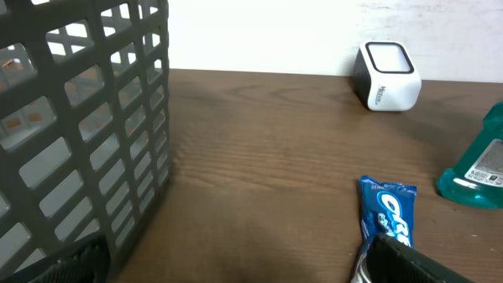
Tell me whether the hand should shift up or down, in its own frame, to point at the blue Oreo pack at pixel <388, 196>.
In the gripper's frame, pointing straight at the blue Oreo pack at pixel <388, 196> requires the gripper to move down.
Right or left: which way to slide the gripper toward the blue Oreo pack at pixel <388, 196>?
The blue Oreo pack at pixel <388, 196>? right.
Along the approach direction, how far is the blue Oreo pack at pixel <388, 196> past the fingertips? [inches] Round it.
About 7 in along the axis.
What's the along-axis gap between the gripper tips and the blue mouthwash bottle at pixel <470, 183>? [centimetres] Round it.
Looks like 19 cm.
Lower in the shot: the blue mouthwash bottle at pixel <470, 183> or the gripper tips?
In the shot, the gripper tips appear lower than the blue mouthwash bottle at pixel <470, 183>.
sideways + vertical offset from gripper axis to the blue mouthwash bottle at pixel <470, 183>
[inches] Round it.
It's 11 in to the right and 4 in down.
